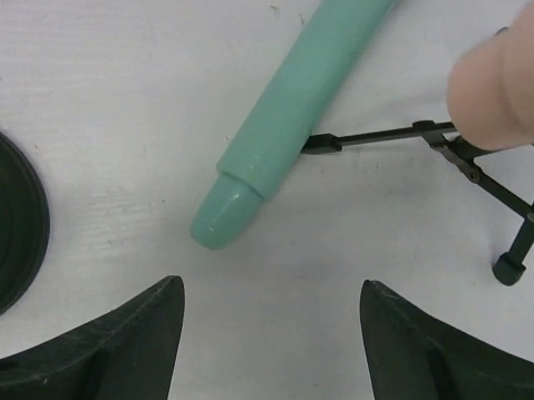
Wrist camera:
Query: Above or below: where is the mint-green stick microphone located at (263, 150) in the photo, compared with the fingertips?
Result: above
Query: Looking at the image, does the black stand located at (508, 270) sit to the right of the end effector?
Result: yes
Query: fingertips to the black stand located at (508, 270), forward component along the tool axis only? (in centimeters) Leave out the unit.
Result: 7.1
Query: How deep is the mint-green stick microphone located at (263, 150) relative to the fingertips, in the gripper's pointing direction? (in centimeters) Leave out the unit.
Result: 8.7
